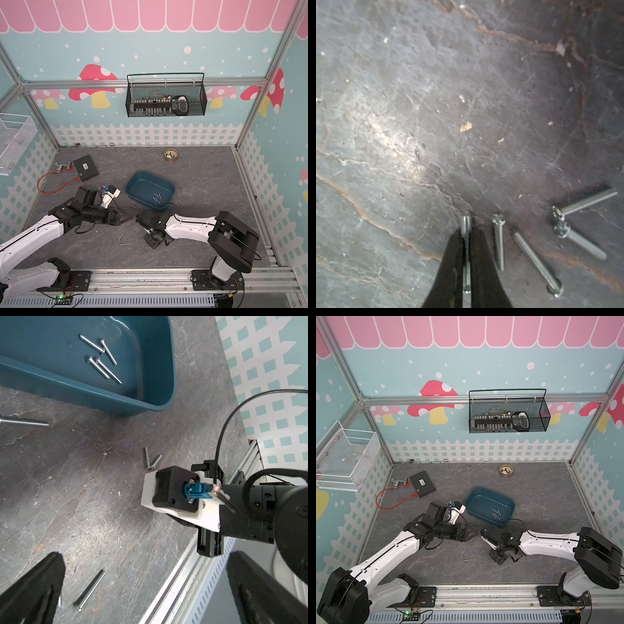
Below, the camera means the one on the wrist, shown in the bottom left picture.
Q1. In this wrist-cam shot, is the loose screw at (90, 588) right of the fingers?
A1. no

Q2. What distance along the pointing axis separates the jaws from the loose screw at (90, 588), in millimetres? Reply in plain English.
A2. The along-axis distance from the fingertips to the loose screw at (90, 588) works out to 52 millimetres.

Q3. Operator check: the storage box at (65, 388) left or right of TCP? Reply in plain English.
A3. The storage box at (65, 388) lies to the gripper's left.

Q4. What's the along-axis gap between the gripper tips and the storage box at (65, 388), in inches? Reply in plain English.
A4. The gripper's remaining advance to be level with the storage box at (65, 388) is 3.7 inches.

